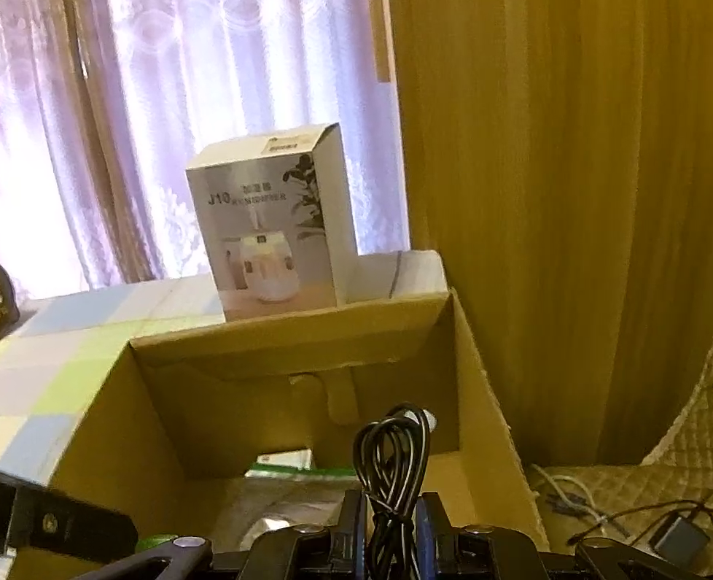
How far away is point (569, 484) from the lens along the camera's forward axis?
27.39 inches

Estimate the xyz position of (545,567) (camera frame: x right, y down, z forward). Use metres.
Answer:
(0.031, 0.045, 0.078)

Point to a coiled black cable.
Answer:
(391, 512)

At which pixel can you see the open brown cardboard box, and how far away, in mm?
(318, 373), 341 mm

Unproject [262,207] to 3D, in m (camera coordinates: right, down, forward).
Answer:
(-0.091, -0.082, 0.527)

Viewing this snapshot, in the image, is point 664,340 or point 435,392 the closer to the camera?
point 435,392

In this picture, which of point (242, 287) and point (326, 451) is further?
point (242, 287)

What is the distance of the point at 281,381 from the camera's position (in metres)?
0.343

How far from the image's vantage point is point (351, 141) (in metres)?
1.445

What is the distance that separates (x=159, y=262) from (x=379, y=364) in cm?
142.5

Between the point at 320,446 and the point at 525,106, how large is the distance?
46.6cm

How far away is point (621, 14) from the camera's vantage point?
0.544m

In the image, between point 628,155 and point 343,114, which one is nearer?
point 628,155

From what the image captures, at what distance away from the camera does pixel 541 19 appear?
557 millimetres

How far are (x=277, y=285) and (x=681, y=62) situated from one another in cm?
56.7

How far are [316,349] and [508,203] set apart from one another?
421 millimetres

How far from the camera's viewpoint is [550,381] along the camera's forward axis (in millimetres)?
787

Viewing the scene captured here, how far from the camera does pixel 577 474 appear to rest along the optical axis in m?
0.714

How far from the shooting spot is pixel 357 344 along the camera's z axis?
0.331 meters
